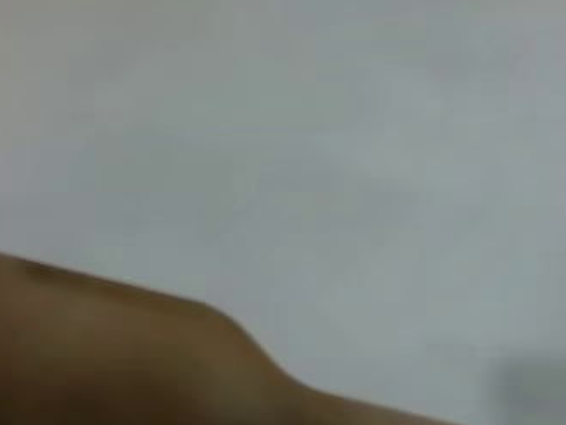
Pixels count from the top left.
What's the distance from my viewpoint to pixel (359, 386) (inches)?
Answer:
17.9in
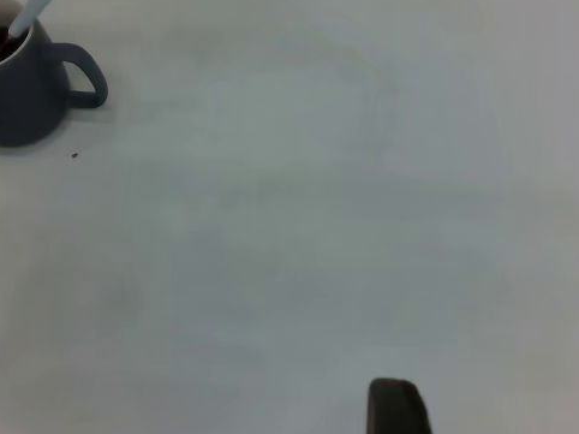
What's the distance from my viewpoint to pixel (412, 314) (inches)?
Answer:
20.3in
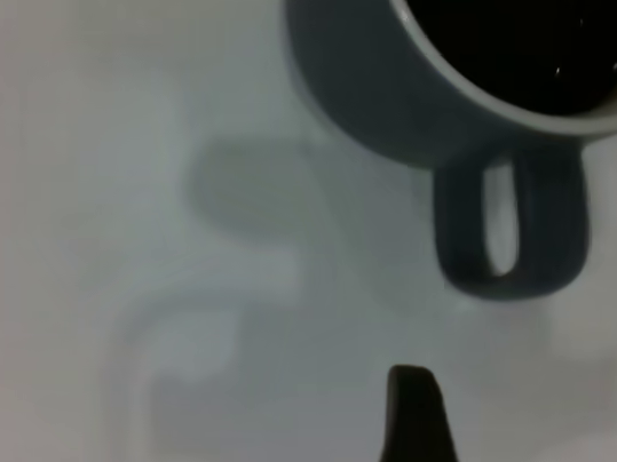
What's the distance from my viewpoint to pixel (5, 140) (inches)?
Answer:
8.4in
